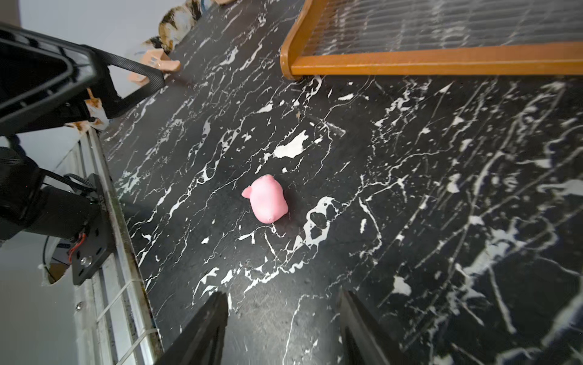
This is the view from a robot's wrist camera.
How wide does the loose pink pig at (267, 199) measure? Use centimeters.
3.2 cm

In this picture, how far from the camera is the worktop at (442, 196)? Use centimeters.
14.4 cm

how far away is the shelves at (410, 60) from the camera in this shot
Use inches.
6.7 in

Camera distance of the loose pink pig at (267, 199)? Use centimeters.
17.7 cm

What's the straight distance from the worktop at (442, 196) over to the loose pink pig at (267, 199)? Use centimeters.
13.0 cm

